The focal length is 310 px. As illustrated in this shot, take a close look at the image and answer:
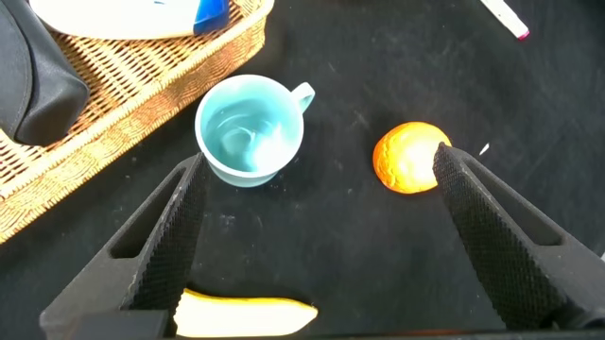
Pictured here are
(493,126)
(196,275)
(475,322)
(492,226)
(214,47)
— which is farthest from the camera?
(493,126)

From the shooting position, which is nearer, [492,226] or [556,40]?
[492,226]

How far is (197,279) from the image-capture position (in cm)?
28.2

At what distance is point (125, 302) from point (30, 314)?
0.28m

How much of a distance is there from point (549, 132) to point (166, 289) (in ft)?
1.66

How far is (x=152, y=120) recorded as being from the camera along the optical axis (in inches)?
11.16

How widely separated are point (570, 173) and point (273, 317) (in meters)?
0.43

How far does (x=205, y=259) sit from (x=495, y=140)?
0.38m

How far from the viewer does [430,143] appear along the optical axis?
28.7 centimetres

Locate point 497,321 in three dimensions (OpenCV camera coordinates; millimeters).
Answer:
(225, 171, 338)

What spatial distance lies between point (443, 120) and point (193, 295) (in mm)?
338

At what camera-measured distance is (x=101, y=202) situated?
10.95 inches

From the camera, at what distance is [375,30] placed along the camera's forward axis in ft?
1.25

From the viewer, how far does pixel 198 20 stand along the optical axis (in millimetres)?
296

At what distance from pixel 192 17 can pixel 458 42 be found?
338mm

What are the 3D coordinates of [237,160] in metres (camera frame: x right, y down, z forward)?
(-0.059, -0.009, 0.308)

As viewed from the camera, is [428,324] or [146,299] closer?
[146,299]

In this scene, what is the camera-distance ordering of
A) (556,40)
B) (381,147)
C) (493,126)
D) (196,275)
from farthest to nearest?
(556,40), (493,126), (381,147), (196,275)

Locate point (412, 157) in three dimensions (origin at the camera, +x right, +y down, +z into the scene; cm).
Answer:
(10.8, -1.1, 28.3)

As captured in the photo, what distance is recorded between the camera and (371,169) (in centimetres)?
34.1

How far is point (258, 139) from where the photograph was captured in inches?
12.24

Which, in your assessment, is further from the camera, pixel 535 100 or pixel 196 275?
pixel 535 100

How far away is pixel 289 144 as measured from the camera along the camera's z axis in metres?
0.25
